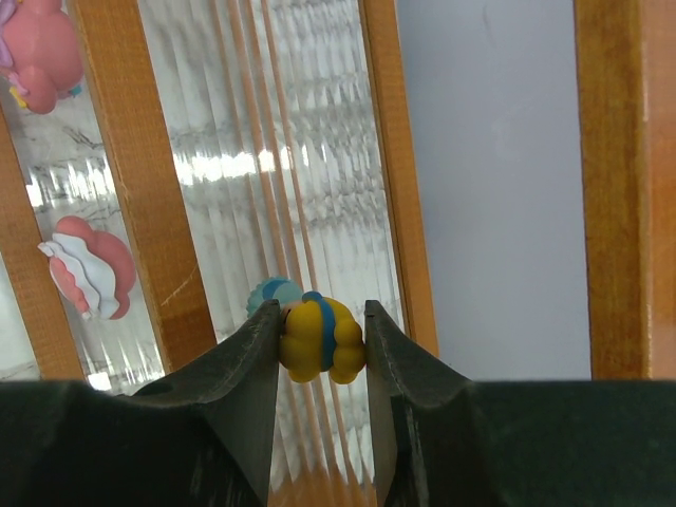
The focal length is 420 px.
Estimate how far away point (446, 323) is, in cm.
48.9
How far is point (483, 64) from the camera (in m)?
0.406
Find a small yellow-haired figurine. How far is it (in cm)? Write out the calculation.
Location: (322, 340)
Opposite edges: (322, 370), (324, 296)
Apparent size = √((324 − 322)² + (370 − 296)²) = 74 px
Physical size ≈ 2.4 cm
Distance from the camera = focal length × physical size ÷ apparent size = 420 × 2.4 ÷ 74 = 13.6 cm
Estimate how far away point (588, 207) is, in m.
0.062
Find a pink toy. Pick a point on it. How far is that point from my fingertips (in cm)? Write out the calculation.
Where the fingertips would meet: pixel (323, 310), depth ≈ 14.9 cm
Pink toy: pixel (92, 269), depth ≈ 20.2 cm
Ahead = object depth − fingertip depth = 20.2 − 14.9 = 5.3 cm
Right of the fingertips ≈ -11.6 cm
Down from the fingertips ≈ -1.3 cm
Total distance = √(ahead² + right² + down²) = √(5.3² + (-11.6)² + (-1.3)²) = 12.8 cm
